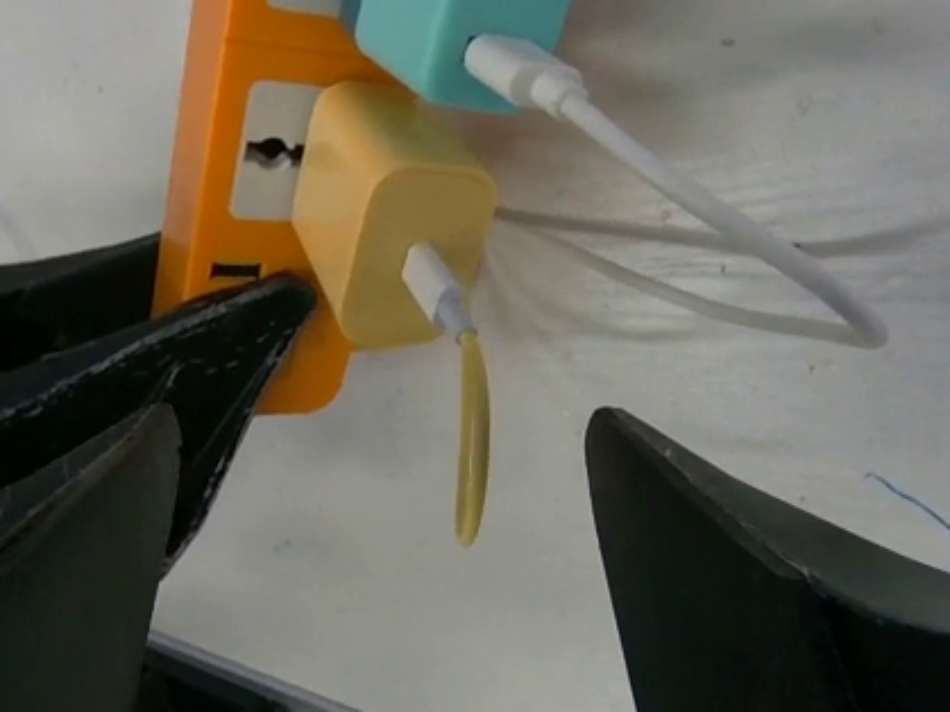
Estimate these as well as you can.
[request] what is distance of the yellow plug to the camera
Reply in plain English.
[reply] The yellow plug appears at a camera distance of 0.169 meters.
[request] What's the lateral misalignment of the yellow plug relative to the jaws? Reply in plain English.
[reply] In the left-right direction, the yellow plug is displaced from the claw by 0.001 meters right.
